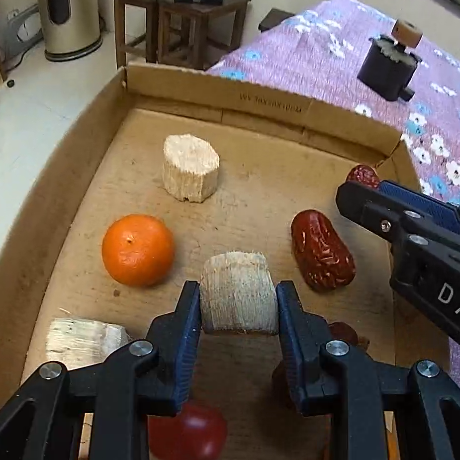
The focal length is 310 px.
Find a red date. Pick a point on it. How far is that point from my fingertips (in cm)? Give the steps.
Where the fingertips would meet: pixel (237, 290), depth ≈ 13.1 cm
Red date: pixel (322, 250), depth ≈ 14.5 cm
Ahead = object depth - fingertip depth = 14.5 - 13.1 = 1.4 cm
Right of the fingertips ≈ 4.1 cm
Down from the fingertips ≈ -1.6 cm
Total distance = sqrt(ahead^2 + right^2 + down^2) = sqrt(1.4^2 + 4.1^2 + (-1.6)^2) = 4.6 cm
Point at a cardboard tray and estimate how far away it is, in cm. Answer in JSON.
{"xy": [253, 103], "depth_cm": 19.4}
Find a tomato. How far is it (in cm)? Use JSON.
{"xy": [187, 434], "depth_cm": 8.7}
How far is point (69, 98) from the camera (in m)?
1.275
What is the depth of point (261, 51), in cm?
29.5
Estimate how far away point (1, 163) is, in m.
1.014
